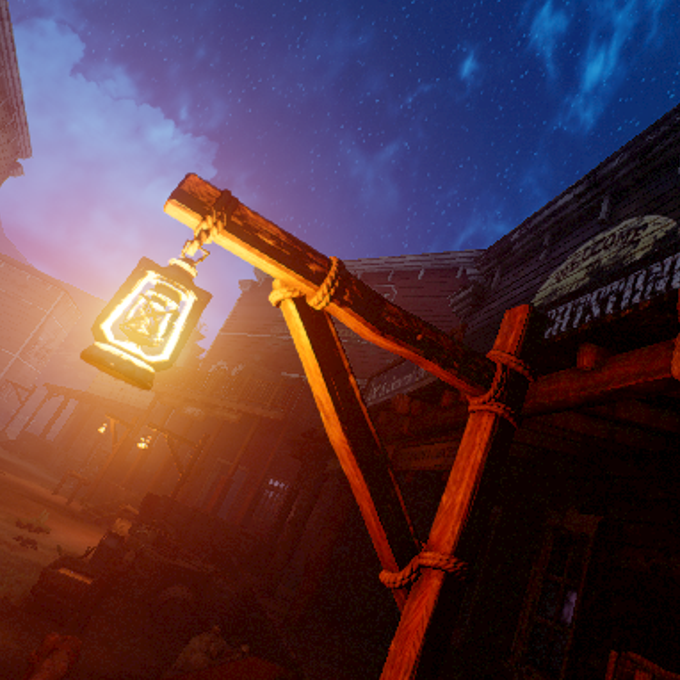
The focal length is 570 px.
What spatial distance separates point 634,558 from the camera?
515cm

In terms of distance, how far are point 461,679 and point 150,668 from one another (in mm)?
4057

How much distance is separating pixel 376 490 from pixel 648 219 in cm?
686

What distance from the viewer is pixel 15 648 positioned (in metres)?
6.96

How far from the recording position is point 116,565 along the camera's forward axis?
852 centimetres

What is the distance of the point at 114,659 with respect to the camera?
7918 mm

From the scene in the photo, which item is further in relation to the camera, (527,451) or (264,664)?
(527,451)

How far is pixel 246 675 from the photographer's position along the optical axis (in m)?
6.18

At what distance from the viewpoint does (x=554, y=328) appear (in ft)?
28.1

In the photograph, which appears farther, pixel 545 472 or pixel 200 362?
pixel 200 362

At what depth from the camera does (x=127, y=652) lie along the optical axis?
814cm

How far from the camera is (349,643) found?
29.5ft

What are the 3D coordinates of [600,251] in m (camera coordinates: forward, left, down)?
(8.22, -4.01, -1.35)

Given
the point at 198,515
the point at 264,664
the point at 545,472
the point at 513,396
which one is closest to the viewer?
the point at 513,396

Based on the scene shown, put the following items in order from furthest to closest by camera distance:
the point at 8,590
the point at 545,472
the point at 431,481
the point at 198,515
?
the point at 198,515 > the point at 431,481 > the point at 8,590 > the point at 545,472

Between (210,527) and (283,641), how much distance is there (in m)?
7.19

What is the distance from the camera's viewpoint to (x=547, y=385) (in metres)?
3.72

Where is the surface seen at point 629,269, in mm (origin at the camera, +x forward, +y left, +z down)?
(7258, -3933, -949)

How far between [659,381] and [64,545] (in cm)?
1369

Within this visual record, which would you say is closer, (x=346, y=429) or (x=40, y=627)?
(x=346, y=429)

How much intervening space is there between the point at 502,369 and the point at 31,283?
53.7 meters

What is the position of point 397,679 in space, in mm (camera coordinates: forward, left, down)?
(2114, -219, 1160)

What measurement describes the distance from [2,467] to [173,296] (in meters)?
24.7
